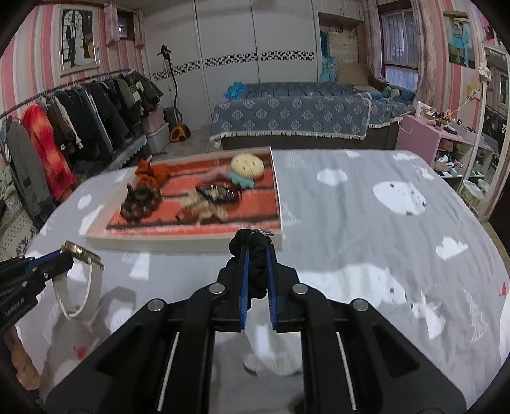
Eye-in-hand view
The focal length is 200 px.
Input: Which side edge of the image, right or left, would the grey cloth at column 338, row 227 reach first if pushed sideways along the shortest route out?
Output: right
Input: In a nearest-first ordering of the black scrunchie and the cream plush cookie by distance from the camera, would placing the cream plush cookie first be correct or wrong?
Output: wrong
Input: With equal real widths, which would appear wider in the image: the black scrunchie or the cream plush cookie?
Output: the black scrunchie
